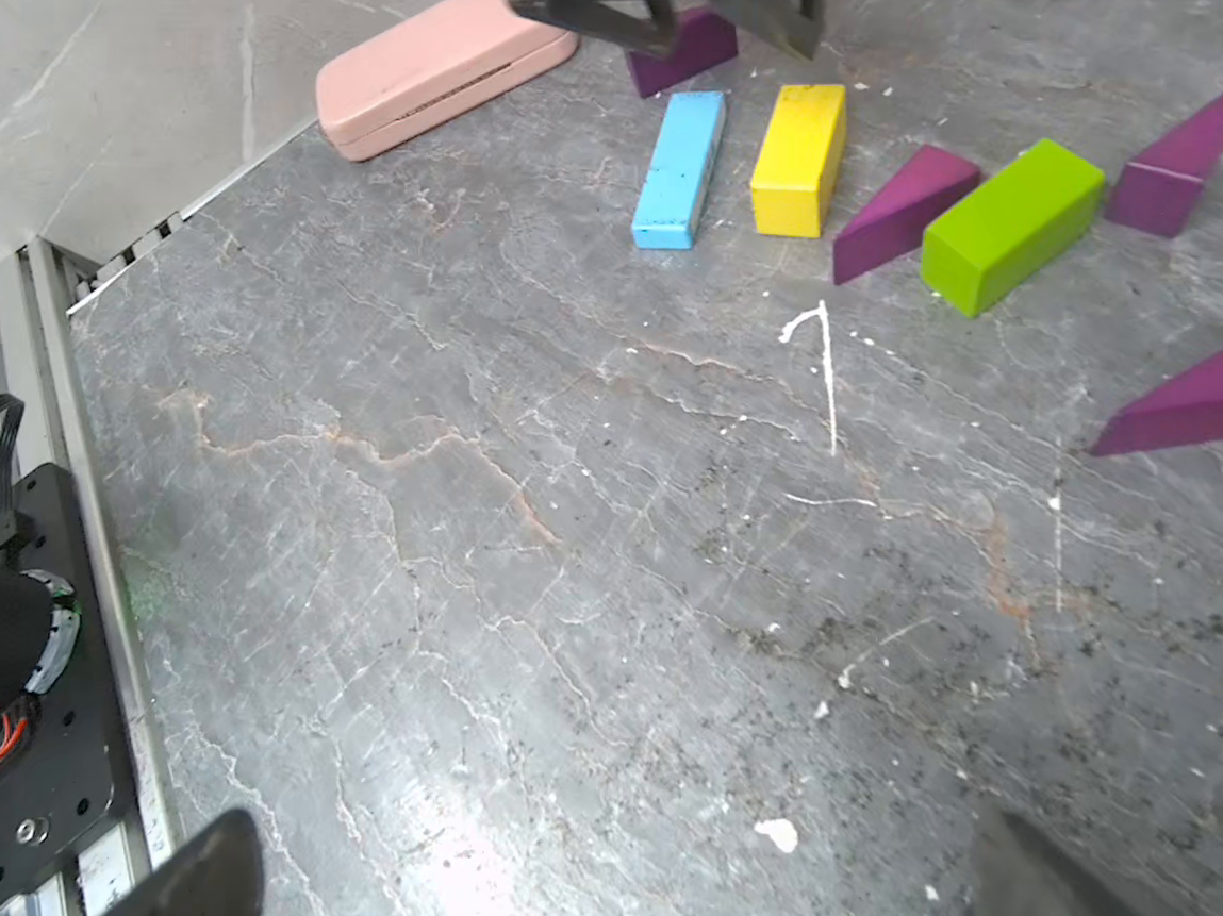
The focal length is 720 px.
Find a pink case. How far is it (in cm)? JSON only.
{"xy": [441, 70], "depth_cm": 41.9}
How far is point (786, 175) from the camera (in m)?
0.311
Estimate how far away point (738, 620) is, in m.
0.260
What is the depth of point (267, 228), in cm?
44.4
